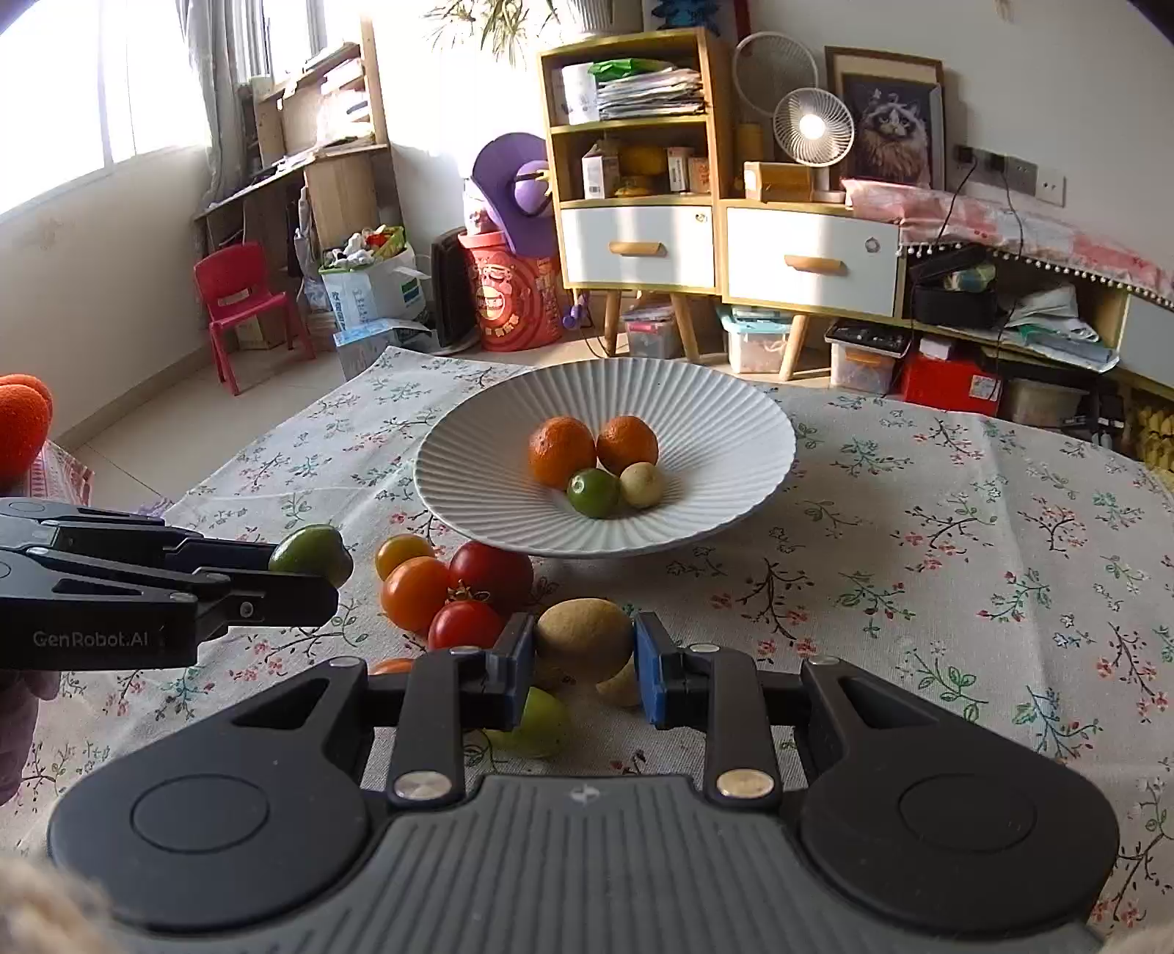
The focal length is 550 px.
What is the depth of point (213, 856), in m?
0.037
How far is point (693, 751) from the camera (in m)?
0.181
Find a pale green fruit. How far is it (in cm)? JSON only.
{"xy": [540, 723], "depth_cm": 18.0}
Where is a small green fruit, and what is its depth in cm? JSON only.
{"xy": [593, 494], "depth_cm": 28.2}
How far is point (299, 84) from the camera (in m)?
1.474
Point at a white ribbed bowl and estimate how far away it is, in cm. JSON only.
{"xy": [720, 448], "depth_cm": 31.0}
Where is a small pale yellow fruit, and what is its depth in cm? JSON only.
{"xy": [643, 485], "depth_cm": 28.2}
